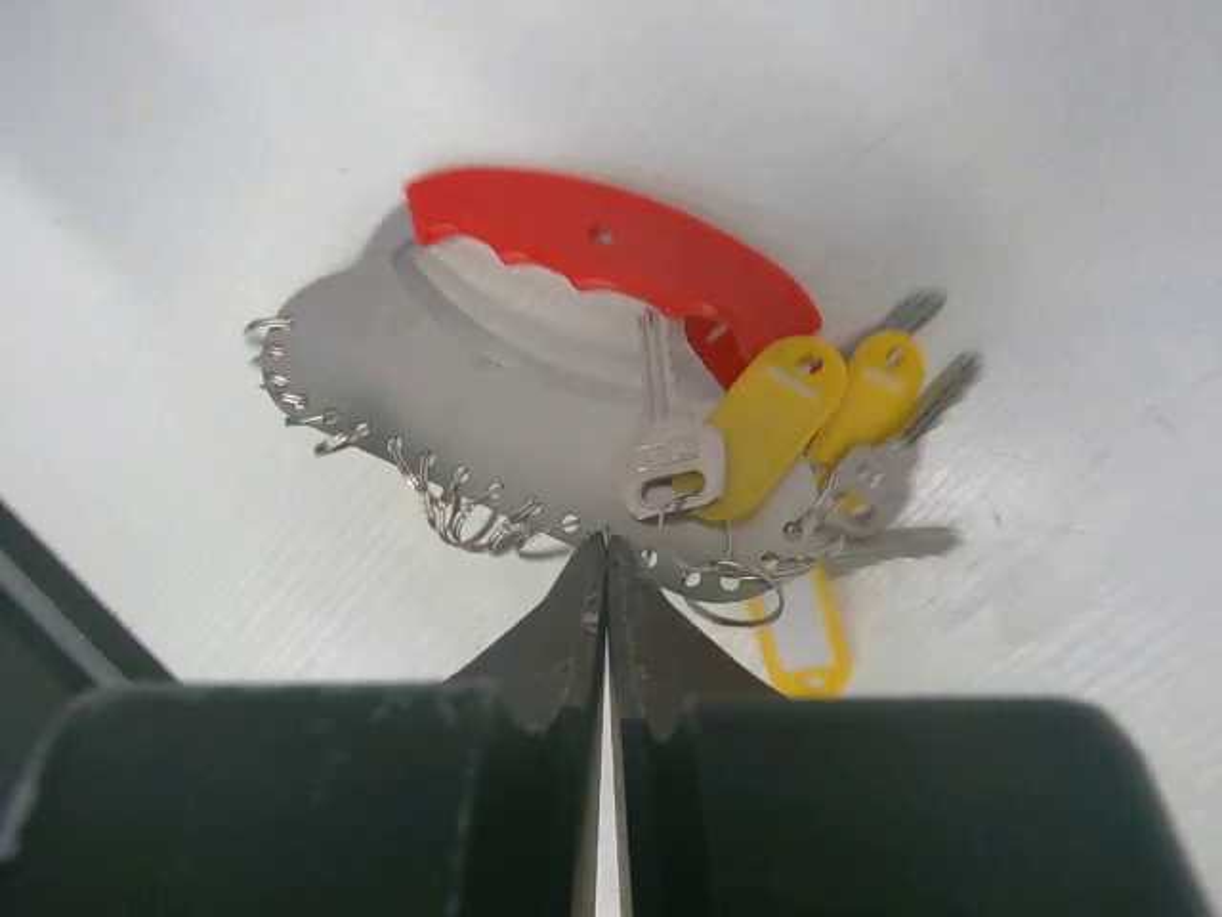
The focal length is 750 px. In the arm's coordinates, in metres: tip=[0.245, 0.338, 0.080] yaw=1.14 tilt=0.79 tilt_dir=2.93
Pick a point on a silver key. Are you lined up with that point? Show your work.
Silver key: pixel (669, 451)
Spot straight below the gripper: (657, 506)
Gap right in the picture ≈ 0.011 m
Gap up in the picture ≈ 0.021 m
Picture right, in the arm's axes = (cos(yaw), sin(yaw)) = (cos(1.14), sin(1.14)) = (0.418, 0.909)
Picture up, in the arm's axes = (-sin(yaw), cos(yaw)) = (-0.909, 0.418)
Move = gap right × picture right + gap up × picture up = 0.011 × (0.418, 0.909) + 0.021 × (-0.909, 0.418) = (-0.014, 0.019) m
Target = tip + move = (0.245, 0.338) + (-0.014, 0.019) = (0.231, 0.357) m
Distance to move = √((-0.014)² + 0.019²) = 0.024 m
Lined up (within 0.02 m)? 0.024 ≥ 0.02, so no
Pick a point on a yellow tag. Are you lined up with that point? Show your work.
Yellow tag: pixel (802, 633)
Spot straight below the gripper: (657, 506)
Gap right in the picture ≈ 0.040 m
Gap up in the picture ≈ -0.034 m
Picture right, in the arm's axes = (cos(yaw), sin(yaw)) = (cos(1.14), sin(1.14)) = (0.418, 0.909)
Picture up, in the arm's axes = (-sin(yaw), cos(yaw)) = (-0.909, 0.418)
Move = gap right × picture right + gap up × picture up = 0.040 × (0.418, 0.909) + (-0.034) × (-0.909, 0.418) = (0.048, 0.022) m
Target = tip + move = (0.245, 0.338) + (0.048, 0.022) = (0.293, 0.360) m
Distance to move = √(0.048² + 0.022²) = 0.053 m
Lined up (within 0.02 m)? 0.053 ≥ 0.02, so no
